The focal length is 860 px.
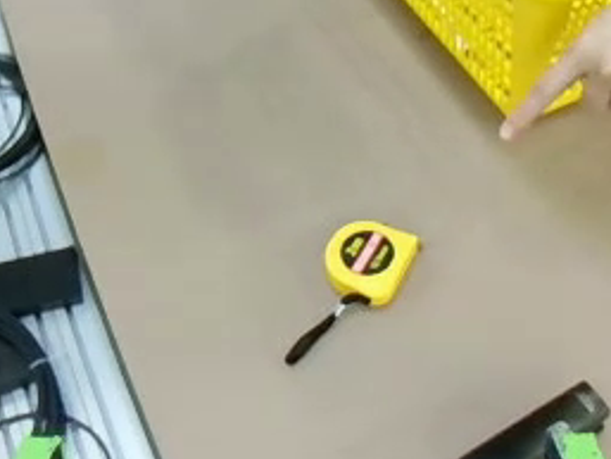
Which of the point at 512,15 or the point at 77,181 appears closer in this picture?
the point at 512,15

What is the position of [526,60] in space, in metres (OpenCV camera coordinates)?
(0.166, -0.126, 0.623)

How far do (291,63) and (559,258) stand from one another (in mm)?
296

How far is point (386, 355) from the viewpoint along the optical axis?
59.3 centimetres

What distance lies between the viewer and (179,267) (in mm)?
642

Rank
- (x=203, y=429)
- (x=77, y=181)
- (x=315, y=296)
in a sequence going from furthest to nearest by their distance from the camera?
(x=77, y=181)
(x=315, y=296)
(x=203, y=429)

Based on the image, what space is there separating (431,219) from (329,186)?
3.36 inches

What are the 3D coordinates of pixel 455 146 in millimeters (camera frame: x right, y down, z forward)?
(123, -68, 695)

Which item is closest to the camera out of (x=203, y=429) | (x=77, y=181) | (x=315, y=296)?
(x=203, y=429)

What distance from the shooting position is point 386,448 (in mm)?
554

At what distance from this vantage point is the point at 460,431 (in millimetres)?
557

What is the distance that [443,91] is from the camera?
730 mm

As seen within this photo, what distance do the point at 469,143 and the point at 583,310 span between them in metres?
0.173

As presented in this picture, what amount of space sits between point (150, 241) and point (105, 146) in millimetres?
110

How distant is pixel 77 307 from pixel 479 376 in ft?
1.306

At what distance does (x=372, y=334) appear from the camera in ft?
1.977

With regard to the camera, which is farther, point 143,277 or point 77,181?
point 77,181

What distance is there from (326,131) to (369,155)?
44mm

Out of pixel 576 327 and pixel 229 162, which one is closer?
pixel 576 327

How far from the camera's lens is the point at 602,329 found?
23.39 inches

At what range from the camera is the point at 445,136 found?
0.703m

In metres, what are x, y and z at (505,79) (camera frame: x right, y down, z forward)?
(0.159, -0.118, 0.663)

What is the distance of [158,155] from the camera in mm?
706
